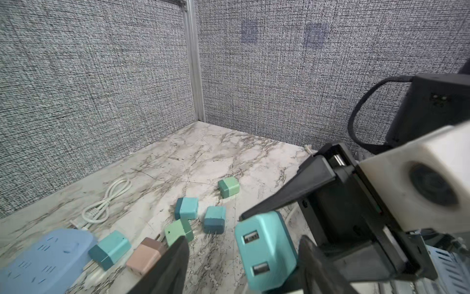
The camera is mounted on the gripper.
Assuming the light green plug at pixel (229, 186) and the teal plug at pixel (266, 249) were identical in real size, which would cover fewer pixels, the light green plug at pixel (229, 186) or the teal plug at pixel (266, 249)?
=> the light green plug
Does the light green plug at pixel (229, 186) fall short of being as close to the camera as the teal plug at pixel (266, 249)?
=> yes
